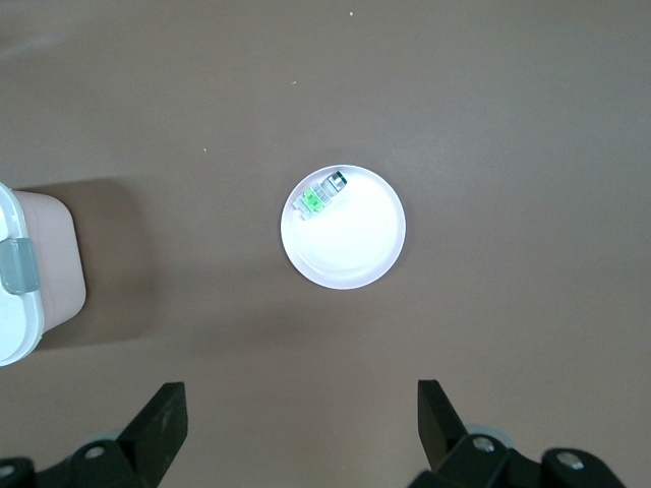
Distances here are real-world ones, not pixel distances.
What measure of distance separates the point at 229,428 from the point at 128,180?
42.7cm

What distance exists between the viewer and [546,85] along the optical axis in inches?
22.63

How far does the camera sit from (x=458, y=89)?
0.579 meters

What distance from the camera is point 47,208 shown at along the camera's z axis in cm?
55.1

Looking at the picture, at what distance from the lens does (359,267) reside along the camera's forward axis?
60.5 cm

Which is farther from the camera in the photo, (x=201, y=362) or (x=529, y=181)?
(x=201, y=362)

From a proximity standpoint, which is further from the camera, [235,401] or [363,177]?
[235,401]

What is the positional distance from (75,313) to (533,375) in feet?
2.368

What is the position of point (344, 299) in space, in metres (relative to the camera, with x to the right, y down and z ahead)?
(0.026, 0.084, 0.614)

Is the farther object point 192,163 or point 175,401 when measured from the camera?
point 192,163

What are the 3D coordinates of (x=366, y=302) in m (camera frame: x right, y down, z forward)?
(0.061, 0.088, 0.613)

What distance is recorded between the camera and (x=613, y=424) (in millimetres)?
621

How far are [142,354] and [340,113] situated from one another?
1.612 ft

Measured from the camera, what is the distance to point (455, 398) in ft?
2.046

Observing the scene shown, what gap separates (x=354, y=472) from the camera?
641 mm

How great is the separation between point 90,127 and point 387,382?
60.9cm

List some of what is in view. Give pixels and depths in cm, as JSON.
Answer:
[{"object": "pink plate", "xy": [351, 254], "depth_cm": 60.4}]

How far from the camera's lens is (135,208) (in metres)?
0.609
